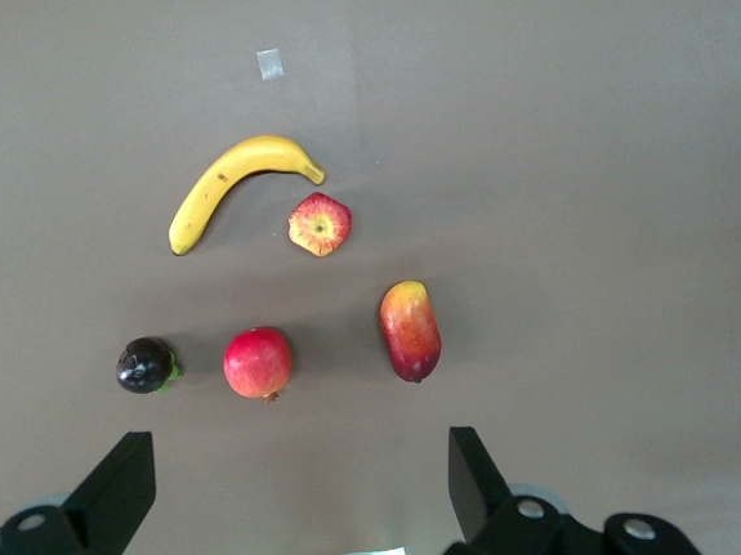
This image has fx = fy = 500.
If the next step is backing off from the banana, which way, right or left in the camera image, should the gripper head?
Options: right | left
right
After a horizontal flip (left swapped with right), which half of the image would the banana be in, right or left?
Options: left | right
right
